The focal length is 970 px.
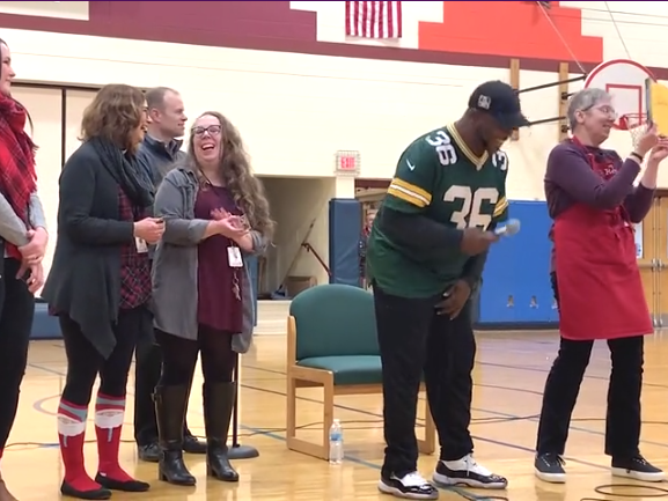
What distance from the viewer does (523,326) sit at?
1331 cm

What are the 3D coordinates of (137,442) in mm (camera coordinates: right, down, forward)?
(-842, 822, 4159)

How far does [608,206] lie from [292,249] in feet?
34.7

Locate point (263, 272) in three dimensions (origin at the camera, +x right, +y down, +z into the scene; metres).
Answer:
(-1.07, 0.33, 14.70)

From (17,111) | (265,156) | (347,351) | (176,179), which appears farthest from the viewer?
(265,156)

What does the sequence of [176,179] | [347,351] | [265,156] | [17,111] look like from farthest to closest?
[265,156] → [347,351] → [176,179] → [17,111]

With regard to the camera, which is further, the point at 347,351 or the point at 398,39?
the point at 398,39

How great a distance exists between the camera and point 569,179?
3453 mm

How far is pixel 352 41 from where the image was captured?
1262 centimetres

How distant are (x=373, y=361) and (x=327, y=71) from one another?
875 centimetres

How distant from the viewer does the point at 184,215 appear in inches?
138

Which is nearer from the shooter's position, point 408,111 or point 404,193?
point 404,193

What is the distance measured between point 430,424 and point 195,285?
1.29 meters

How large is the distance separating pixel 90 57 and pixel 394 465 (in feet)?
30.3

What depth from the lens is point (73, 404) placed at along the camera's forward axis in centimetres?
327

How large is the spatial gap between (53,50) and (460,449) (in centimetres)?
921

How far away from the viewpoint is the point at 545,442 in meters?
3.57

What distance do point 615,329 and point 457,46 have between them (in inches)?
395

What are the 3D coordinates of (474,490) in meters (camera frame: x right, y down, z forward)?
(0.49, 0.84, 3.38)

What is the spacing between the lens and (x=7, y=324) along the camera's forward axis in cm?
291

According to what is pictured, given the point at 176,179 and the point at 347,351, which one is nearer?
the point at 176,179

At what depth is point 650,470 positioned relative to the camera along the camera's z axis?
11.6 ft

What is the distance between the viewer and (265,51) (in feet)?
40.2
